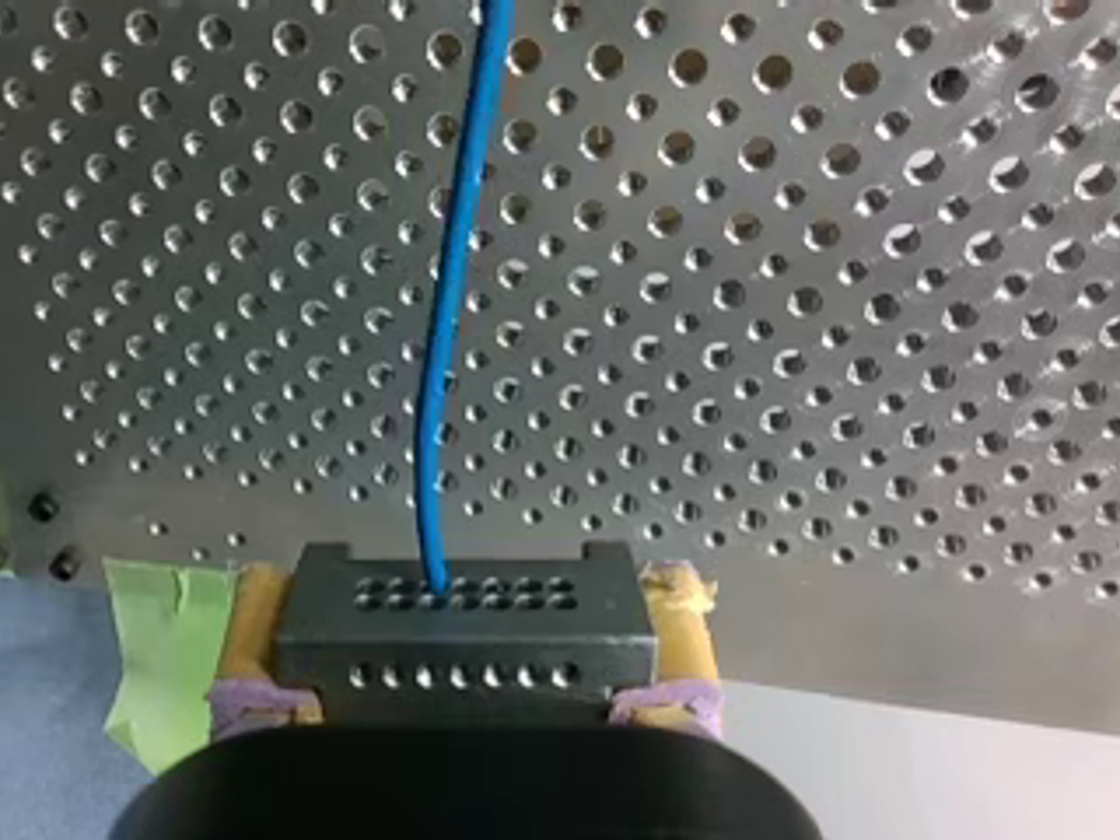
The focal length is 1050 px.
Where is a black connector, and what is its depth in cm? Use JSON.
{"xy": [463, 621], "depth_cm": 11.3}
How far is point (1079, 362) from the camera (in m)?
0.29
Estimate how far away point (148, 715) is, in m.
0.43
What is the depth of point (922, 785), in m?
0.41
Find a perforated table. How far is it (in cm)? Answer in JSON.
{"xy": [845, 351], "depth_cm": 29.6}
